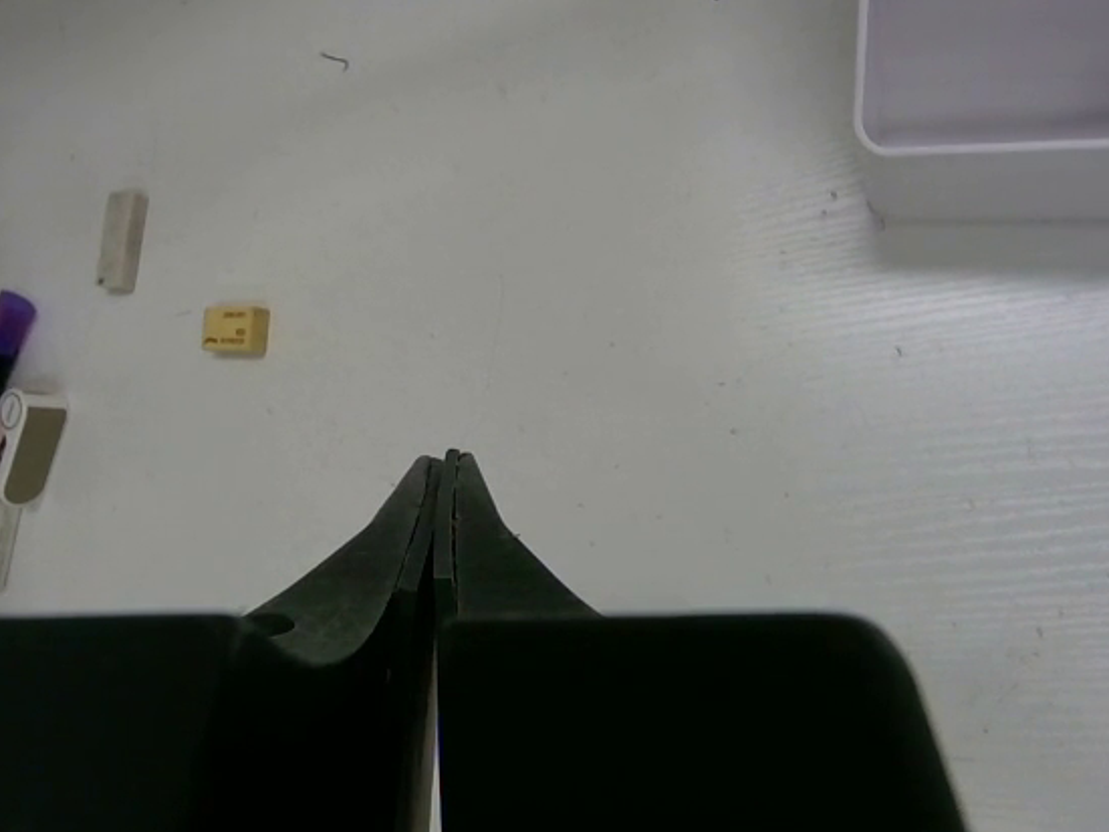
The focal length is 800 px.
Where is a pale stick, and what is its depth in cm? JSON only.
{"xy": [121, 240], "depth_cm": 43.5}
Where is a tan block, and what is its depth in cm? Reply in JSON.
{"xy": [234, 329], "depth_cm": 38.8}
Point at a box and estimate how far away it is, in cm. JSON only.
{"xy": [976, 162], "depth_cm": 20.3}
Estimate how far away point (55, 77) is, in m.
0.502
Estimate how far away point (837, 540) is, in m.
0.266
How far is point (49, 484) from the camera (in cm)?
46.1
